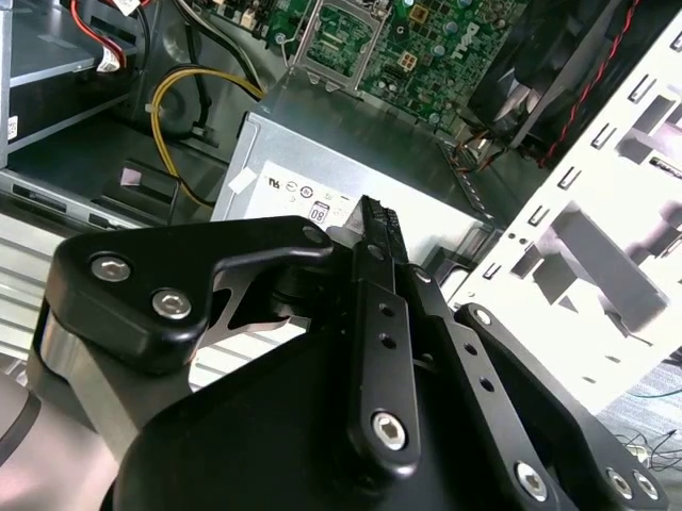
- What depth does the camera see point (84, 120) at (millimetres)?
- about 323 mm
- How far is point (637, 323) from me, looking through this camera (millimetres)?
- about 279 mm
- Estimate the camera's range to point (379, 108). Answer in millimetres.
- about 342 mm
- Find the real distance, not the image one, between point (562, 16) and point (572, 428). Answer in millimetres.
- about 207 mm
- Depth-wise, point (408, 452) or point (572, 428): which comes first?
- point (408, 452)
